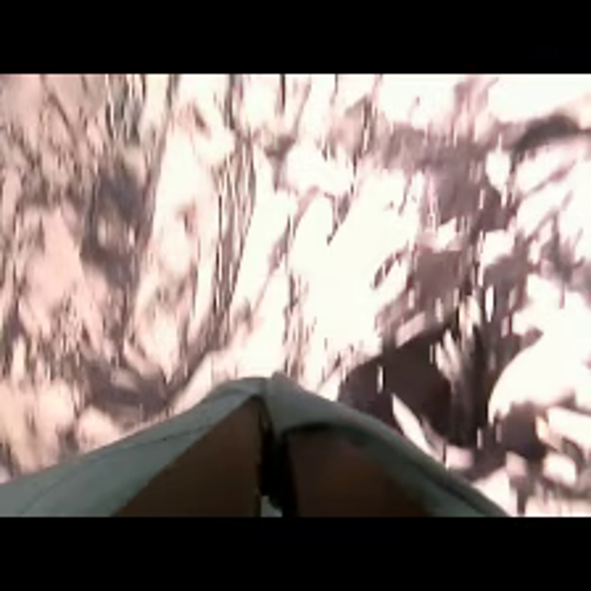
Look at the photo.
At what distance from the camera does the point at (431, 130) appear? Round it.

25 centimetres

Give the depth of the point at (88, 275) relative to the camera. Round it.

35 centimetres

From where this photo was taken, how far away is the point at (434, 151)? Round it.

25 centimetres

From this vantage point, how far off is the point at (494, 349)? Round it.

24 centimetres

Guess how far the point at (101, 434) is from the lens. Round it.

36 centimetres

